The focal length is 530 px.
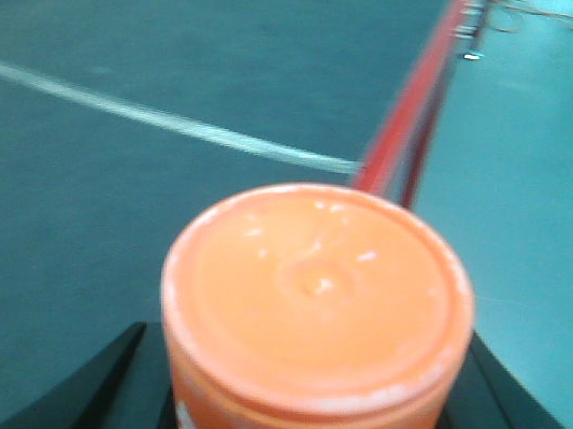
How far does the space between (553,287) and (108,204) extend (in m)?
1.340

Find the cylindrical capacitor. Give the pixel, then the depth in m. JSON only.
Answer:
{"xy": [317, 313], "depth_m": 0.086}

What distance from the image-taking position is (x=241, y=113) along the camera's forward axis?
0.772 metres

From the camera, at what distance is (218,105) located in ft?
2.578

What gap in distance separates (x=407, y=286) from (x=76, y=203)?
594 millimetres

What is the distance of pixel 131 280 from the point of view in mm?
533

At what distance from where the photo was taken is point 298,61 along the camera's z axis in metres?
0.881

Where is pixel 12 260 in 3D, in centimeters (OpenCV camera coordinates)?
(-28.5, 4.8, 56.2)

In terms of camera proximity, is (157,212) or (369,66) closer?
(157,212)

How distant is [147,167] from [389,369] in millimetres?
636

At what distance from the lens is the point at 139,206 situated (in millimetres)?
624

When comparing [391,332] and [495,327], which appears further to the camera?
[495,327]

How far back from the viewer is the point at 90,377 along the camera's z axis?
9.6 cm

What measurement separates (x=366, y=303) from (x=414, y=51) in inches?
35.39

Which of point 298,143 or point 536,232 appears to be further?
point 536,232

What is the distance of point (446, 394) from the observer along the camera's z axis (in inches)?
3.34

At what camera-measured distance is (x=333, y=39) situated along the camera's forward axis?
36.76 inches

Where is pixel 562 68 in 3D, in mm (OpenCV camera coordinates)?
(1212, -643, 2328)
